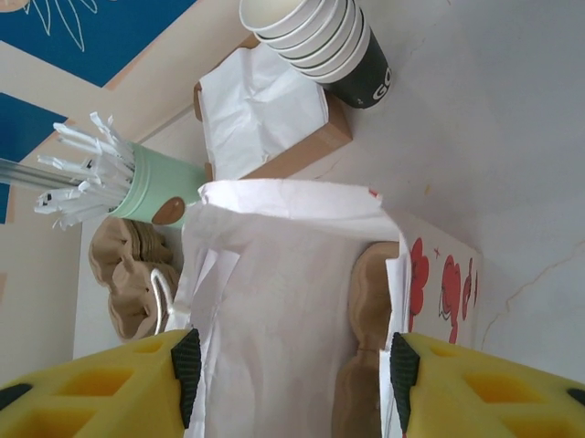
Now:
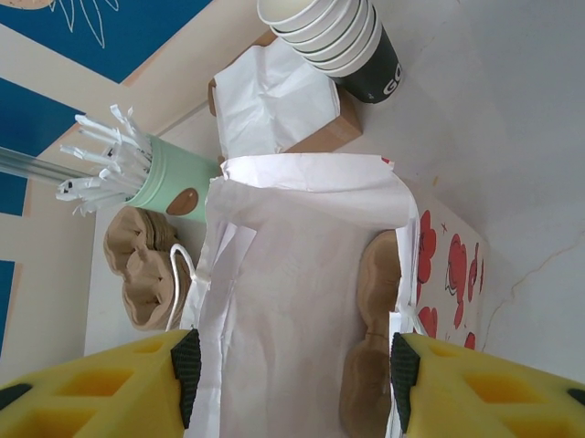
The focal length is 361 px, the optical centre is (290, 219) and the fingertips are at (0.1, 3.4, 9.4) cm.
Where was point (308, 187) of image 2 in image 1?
[291, 215]
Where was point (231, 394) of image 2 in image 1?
[216, 426]
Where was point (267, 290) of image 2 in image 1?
[253, 313]
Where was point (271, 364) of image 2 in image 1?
[260, 388]
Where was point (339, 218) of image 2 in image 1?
[328, 233]
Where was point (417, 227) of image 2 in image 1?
[408, 261]
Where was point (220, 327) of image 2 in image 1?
[203, 356]
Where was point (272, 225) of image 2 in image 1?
[257, 246]
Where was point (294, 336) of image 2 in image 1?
[283, 357]
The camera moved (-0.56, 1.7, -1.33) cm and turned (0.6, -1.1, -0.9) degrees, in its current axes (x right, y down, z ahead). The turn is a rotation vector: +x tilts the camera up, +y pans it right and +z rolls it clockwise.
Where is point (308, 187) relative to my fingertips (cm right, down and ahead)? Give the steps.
Same point in image 1: (291, 215)
Lens distortion: small
With the camera's turn undone = (291, 215) rotated by (-0.6, 1.1, 0.9) degrees = (298, 219)
Parallax in y = 219 - 187 = 32 px
Pixels from centre = 219 - 219 = 0 px
Depth = (focal length * move down - pixels from centre * move ahead) / parallax = (361 * 1.7 - 0 * (-1.33)) / 32 = (613.7 - 0) / 32 = 613.7 / 32 = 19.2 cm
Right of the camera = (x - centre x) * depth / focal length = (308 - 290) * 19.2 / 361 = 1.0 cm
Down from the camera = (y - centre y) * depth / focal length = (187 - 219) * 19.2 / 361 = -1.7 cm
Offset = (right, down, depth) - fingertips = (1.0, -1.7, 19.2) - (0.1, 3.4, 9.4) = (0.9, -5.1, 9.8) cm
If I closed now, would that point be between the fingertips? no
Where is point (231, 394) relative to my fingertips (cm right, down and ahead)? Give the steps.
Same point in image 1: (216, 426)
Lens distortion: small
With the camera's turn undone = (216, 426) rotated by (-0.6, 1.1, 0.9) degrees = (219, 429)
Parallax in y = 429 - 394 = 35 px
Pixels from centre = 429 - 219 = 210 px
Depth = (focal length * move down - pixels from centre * move ahead) / parallax = (361 * 1.7 - 210 * (-1.33)) / 35 = (613.7 - (-279.3)) / 35 = 893 / 35 = 25.5 cm
Right of the camera ~ -4.2 cm
Down from the camera ~ 12.6 cm
Offset = (right, down, depth) - fingertips = (-4.2, 12.6, 25.5) - (0.1, 3.4, 9.4) = (-4.3, 9.2, 16.1) cm
If I closed now, would that point be between the fingertips? no
